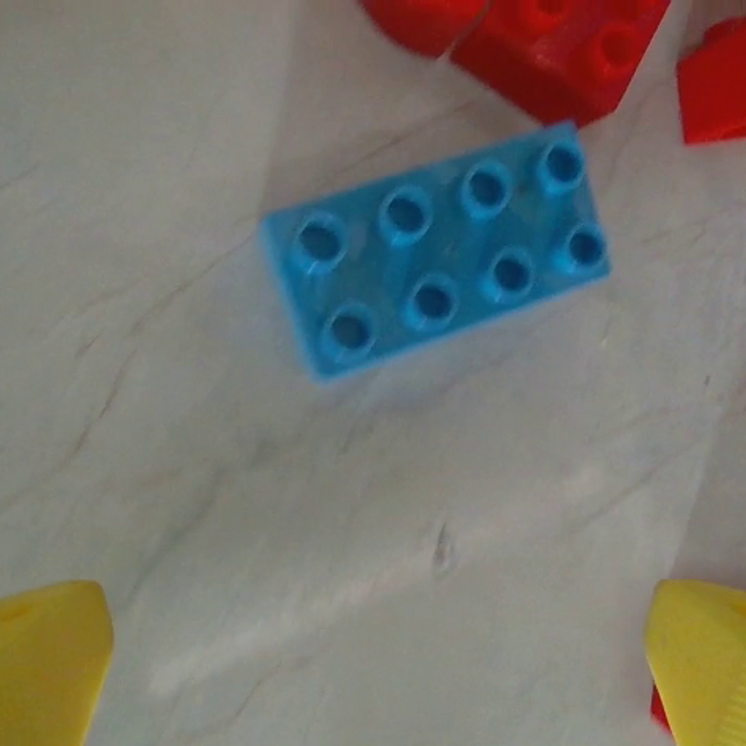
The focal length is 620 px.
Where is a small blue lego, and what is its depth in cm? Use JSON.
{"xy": [394, 263], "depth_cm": 11.1}
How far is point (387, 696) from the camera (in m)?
0.142
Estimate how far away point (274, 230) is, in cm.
10.7
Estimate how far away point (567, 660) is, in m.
0.153
